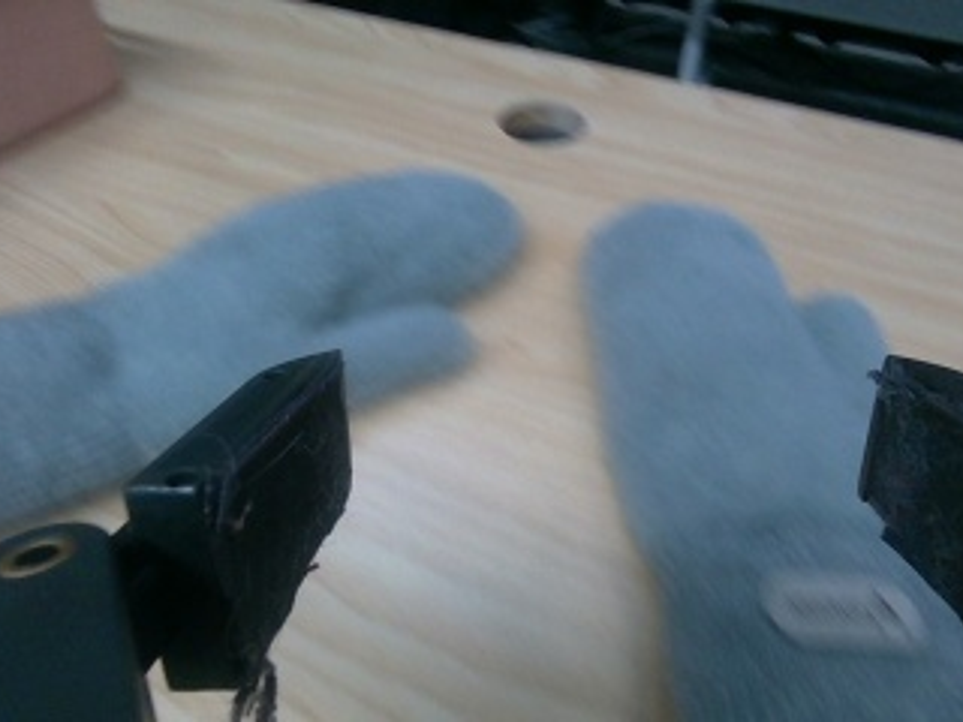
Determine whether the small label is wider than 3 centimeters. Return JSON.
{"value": false}

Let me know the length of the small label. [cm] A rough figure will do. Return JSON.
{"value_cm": 4}

